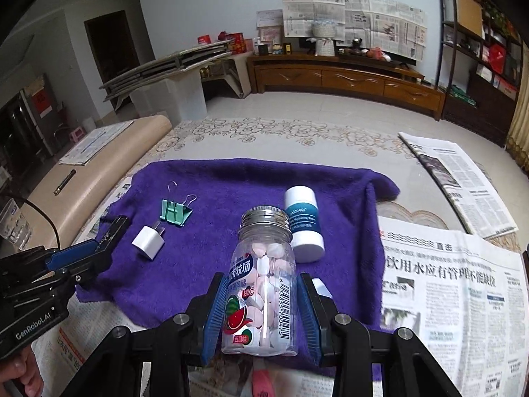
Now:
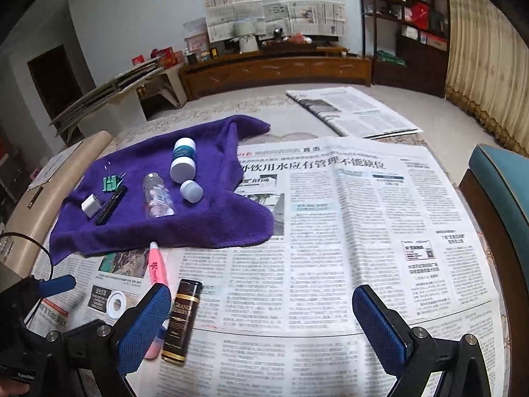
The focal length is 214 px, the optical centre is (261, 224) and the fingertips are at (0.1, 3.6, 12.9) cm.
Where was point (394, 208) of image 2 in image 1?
[492, 339]
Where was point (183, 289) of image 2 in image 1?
out of view
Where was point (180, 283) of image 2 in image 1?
out of view
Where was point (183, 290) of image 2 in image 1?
out of view
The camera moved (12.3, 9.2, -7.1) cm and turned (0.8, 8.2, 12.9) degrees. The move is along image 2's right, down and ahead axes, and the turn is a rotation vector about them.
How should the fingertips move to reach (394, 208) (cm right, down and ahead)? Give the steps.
In image 1: (492, 339)
Lens distortion: too large to triangulate
Depth by eye ≈ 20.9 cm
Right of the camera ≈ 15.1 cm
Down from the camera ≈ -1.8 cm
Offset = (right, down, depth) - fingertips = (15.1, -1.8, 20.9) - (0.1, 3.6, 12.9) = (15.0, -5.4, 8.0) cm
Between the fingers? no
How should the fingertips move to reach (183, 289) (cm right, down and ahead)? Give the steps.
In image 1: out of view, so can't triangulate
Depth by eye ≈ 17.9 cm
Right of the camera ≈ -7.1 cm
Down from the camera ≈ 5.9 cm
Offset = (right, down, depth) - fingertips = (-7.1, 5.9, 17.9) - (0.1, 3.6, 12.9) = (-7.2, 2.3, 5.0) cm
Between the fingers? no
